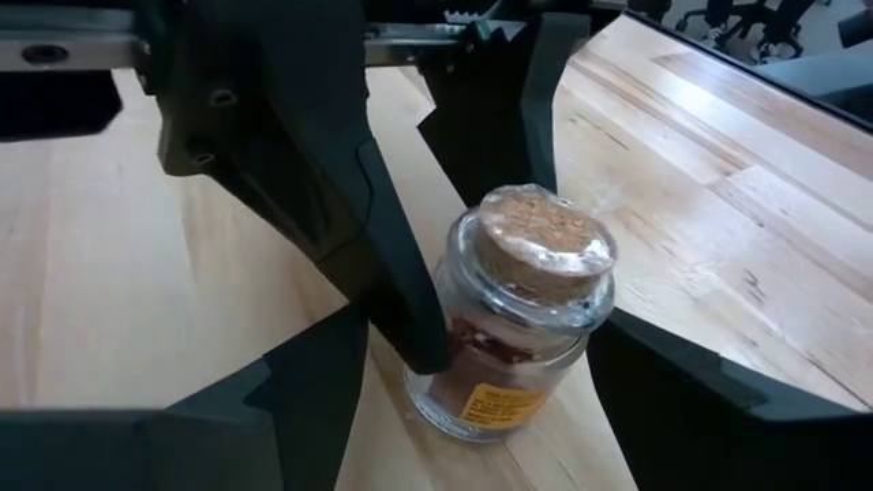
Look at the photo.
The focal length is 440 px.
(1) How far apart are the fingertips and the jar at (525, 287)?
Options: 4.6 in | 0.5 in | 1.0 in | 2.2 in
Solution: 1.0 in
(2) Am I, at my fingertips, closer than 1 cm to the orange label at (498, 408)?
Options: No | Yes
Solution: No
